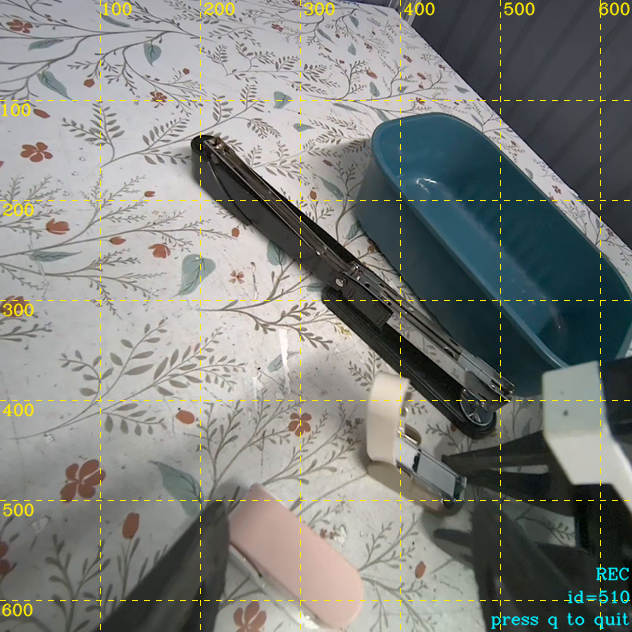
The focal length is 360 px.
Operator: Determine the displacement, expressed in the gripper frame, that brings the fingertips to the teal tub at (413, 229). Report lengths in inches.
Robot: Right 2.0 inches, then up 0.9 inches, then forward 7.9 inches.
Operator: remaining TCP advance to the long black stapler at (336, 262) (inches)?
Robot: Roughly 6.9 inches.
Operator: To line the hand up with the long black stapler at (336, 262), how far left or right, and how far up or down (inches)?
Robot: Left 0.2 inches, then up 0.3 inches.
